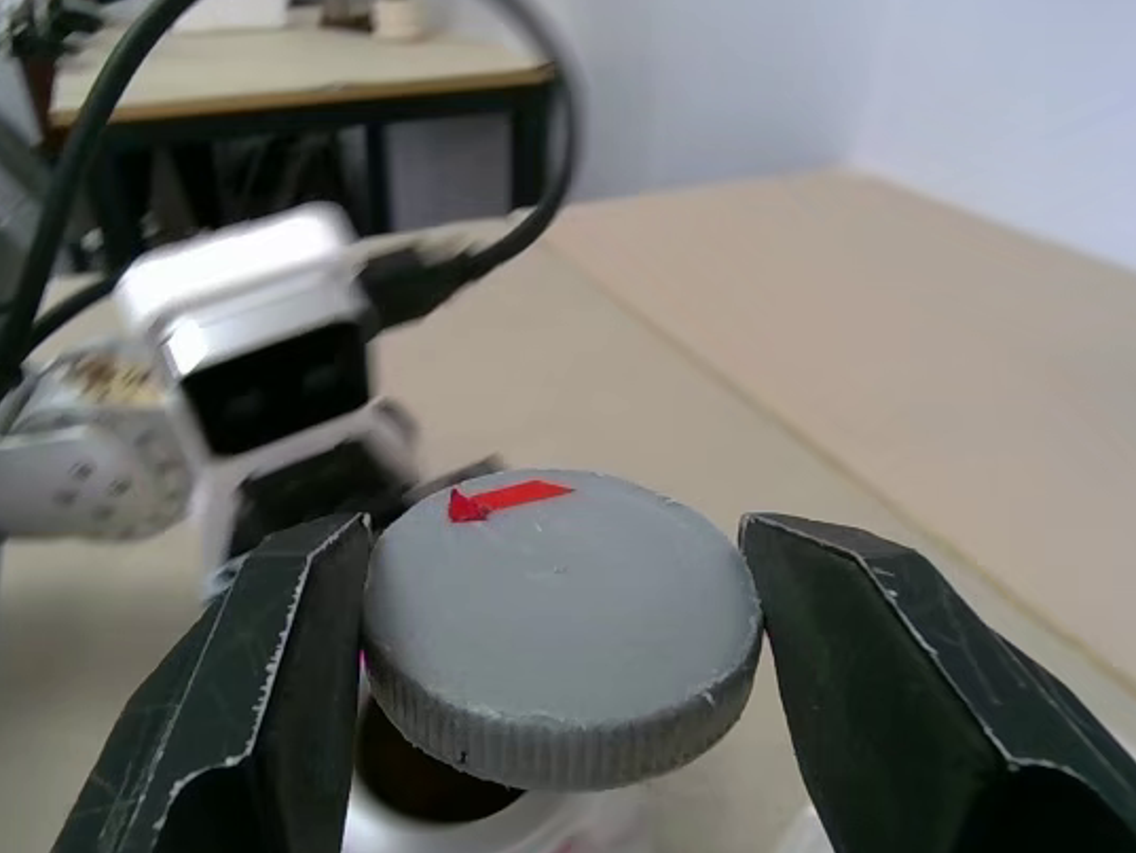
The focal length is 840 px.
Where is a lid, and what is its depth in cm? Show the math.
Position in the image: (568, 621)
Opposite edges: (367, 620), (760, 641)
Size in pixels = sqrt((760 - 367)^2 + (641 - 620)^2) = 394 px
Real size ≈ 4.4 cm
Distance from the camera = focal length * real size / size in pixels = 840 * 4.4 / 394 = 9.4 cm
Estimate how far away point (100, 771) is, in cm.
6.0
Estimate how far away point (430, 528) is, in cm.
11.1
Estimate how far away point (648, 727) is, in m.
0.082
